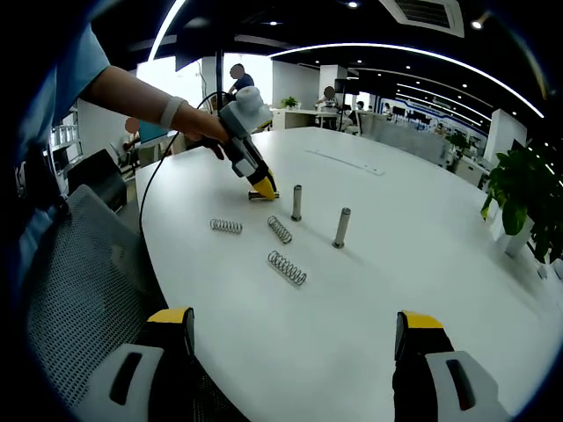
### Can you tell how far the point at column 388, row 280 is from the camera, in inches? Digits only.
8.1

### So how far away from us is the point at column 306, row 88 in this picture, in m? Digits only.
4.460

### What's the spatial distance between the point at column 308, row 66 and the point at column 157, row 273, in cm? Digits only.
614.1

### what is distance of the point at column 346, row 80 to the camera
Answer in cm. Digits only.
256.3

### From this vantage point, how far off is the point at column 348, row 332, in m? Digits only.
0.157

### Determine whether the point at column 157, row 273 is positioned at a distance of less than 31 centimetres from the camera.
Yes

